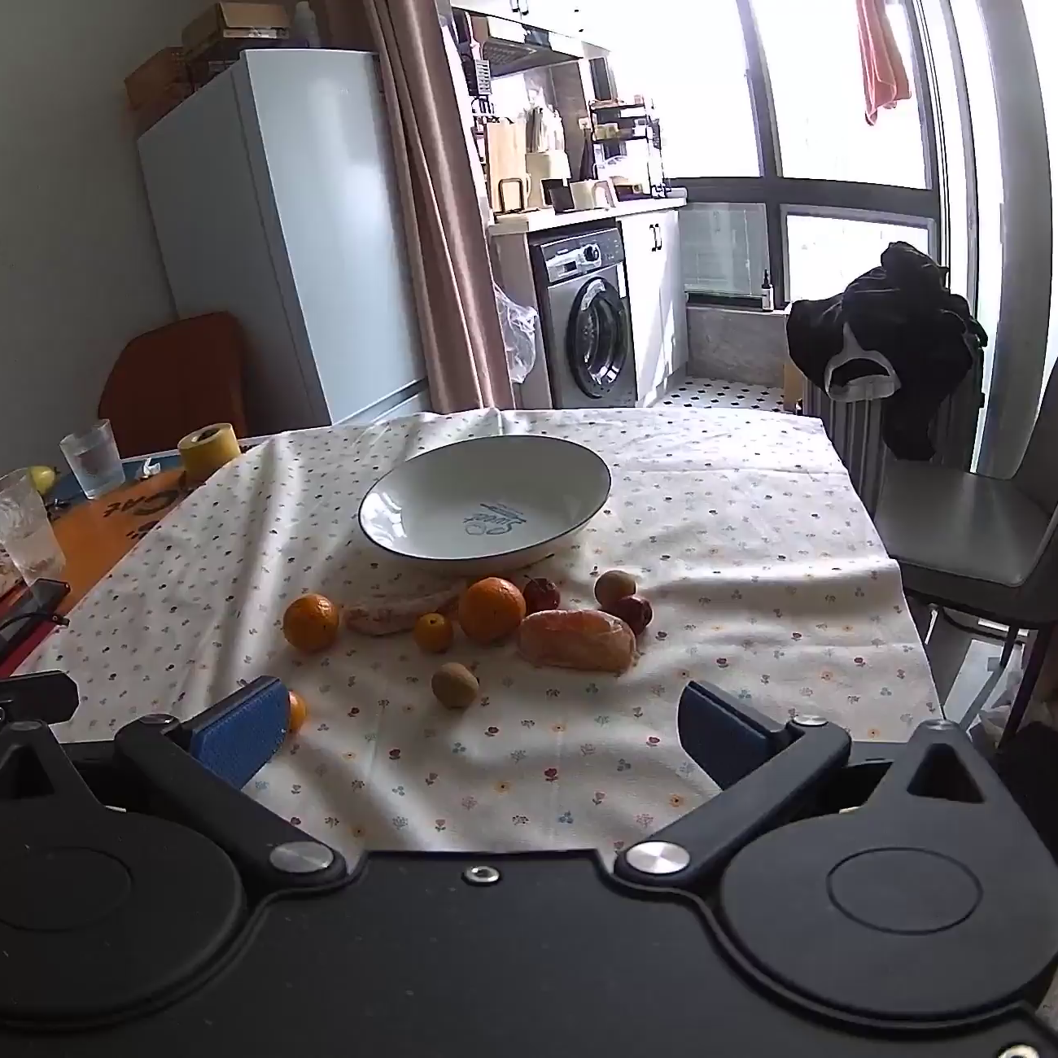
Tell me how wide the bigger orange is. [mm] 44 mm
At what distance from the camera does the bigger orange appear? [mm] 369 mm
